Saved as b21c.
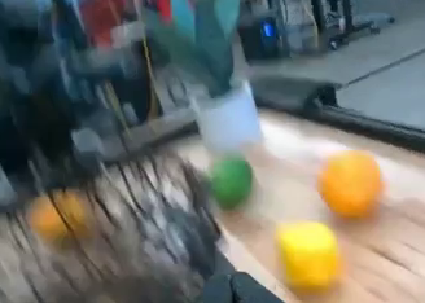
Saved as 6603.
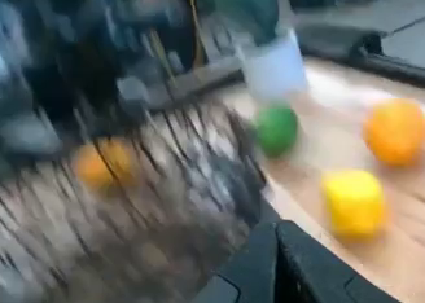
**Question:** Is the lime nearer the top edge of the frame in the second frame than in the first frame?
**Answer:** yes

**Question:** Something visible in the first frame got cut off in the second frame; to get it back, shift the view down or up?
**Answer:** up

